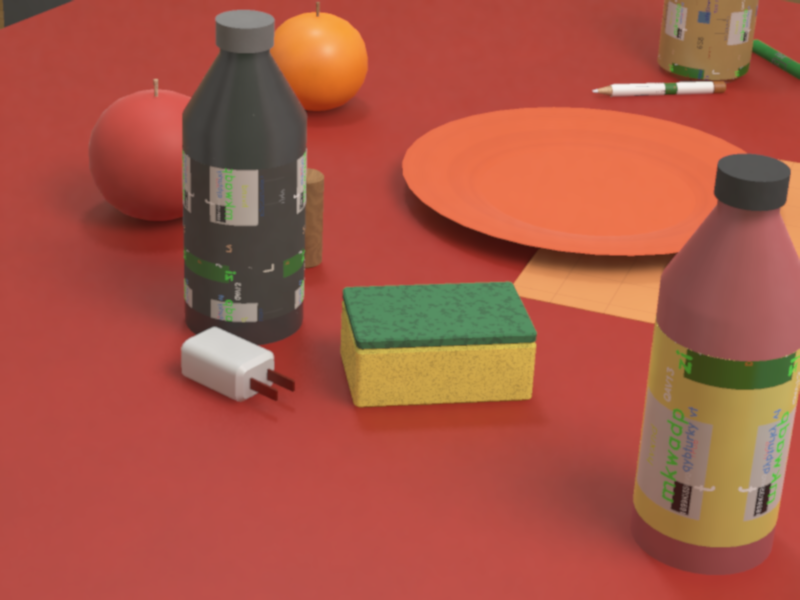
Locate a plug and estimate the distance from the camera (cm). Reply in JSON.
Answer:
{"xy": [232, 366], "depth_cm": 87.8}

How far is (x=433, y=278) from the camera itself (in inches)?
40.25

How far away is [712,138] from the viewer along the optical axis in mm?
1198

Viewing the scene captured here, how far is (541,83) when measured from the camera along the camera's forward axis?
1.329m

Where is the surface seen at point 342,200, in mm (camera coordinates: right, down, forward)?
(-37, -64, 1117)

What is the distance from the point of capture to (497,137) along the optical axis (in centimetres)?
119.6

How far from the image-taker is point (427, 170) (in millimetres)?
1132

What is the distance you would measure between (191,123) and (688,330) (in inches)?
11.88

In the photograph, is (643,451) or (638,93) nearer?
(643,451)

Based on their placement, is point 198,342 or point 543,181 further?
point 543,181

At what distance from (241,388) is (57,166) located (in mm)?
332

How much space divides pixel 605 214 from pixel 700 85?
258 millimetres

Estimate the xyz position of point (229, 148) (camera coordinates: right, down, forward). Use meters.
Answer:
(-0.087, -0.077, 0.888)

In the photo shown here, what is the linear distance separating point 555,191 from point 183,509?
1.390ft

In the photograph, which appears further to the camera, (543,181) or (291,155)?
(543,181)

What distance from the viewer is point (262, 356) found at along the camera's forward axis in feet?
2.910

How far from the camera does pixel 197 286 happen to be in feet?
3.062

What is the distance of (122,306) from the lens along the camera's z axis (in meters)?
0.974
